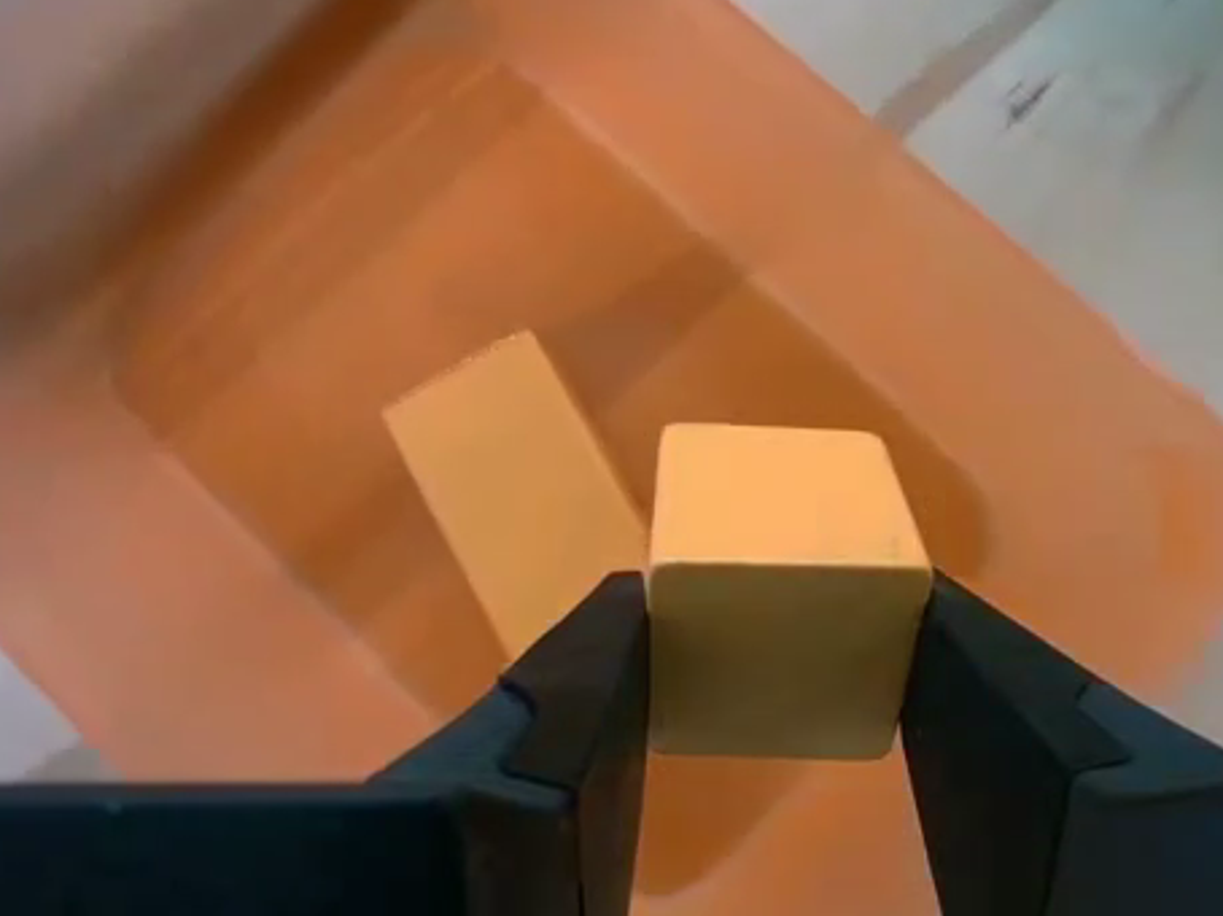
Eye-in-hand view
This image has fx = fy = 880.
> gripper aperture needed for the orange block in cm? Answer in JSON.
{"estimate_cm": 2.9}
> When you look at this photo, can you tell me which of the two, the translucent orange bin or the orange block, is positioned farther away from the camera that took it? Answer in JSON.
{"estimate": "translucent orange bin"}
